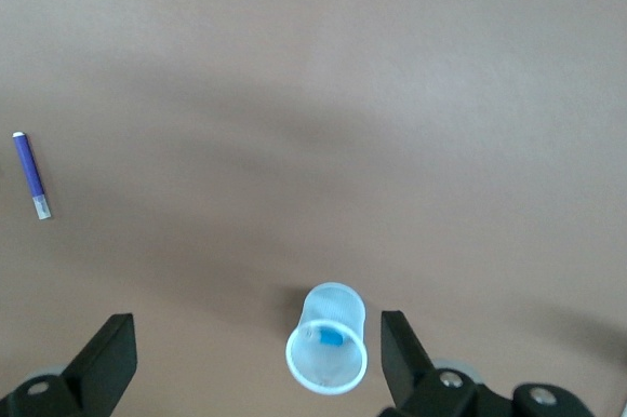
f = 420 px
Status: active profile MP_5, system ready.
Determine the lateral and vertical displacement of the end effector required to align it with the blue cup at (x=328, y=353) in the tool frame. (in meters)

0.068 to the right / 0.217 down

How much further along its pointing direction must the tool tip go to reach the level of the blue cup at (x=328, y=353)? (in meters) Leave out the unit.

0.340

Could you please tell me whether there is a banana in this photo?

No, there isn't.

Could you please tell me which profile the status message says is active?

MP_5

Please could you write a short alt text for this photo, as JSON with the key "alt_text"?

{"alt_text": "Two dark gripper fingers above a plain beige surface with small objects on it"}

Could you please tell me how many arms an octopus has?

An octopus has eight arms.

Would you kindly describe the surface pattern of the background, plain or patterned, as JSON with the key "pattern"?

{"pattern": "plain"}

